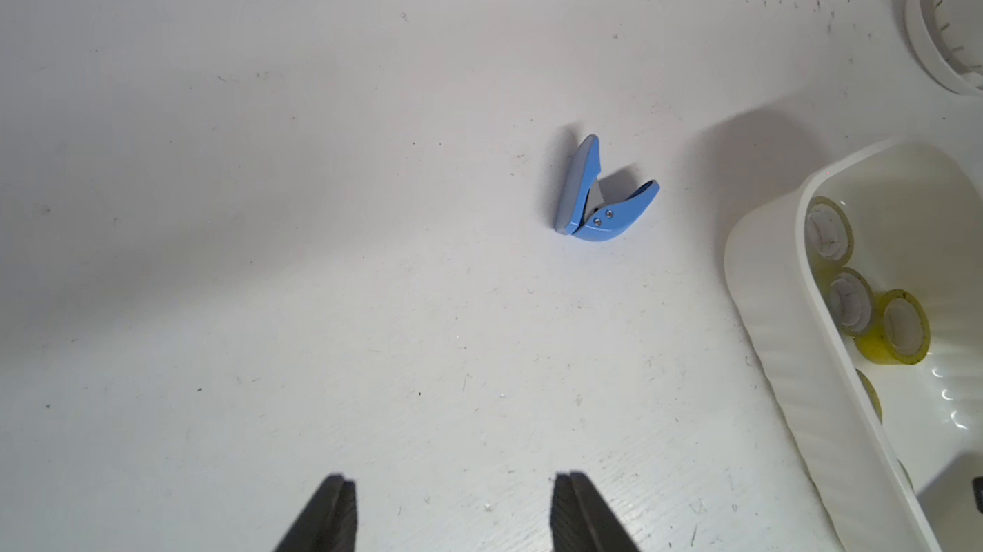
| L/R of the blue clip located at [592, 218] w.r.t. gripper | right |
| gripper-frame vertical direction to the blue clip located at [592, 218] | down |
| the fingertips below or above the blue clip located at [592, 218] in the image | below |
